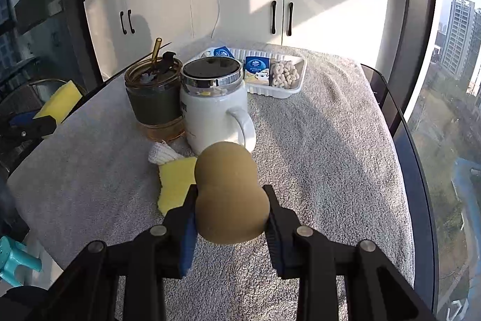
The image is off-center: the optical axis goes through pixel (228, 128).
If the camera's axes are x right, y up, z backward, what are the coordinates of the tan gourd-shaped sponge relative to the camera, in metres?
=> (0.001, -0.031, -0.089)
